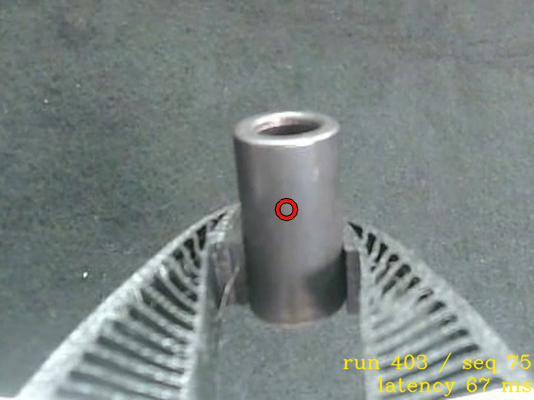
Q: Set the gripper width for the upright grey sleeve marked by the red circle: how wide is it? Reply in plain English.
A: From the image, the width of the upright grey sleeve marked by the red circle is estimated at 18 millimeters.
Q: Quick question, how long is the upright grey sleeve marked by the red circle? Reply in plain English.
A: The real-world length of the upright grey sleeve marked by the red circle comes to approximately 39 millimeters.
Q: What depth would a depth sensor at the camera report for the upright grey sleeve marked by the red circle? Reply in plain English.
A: In this image, the depth of the upright grey sleeve marked by the red circle is roughly 110 millimeters.
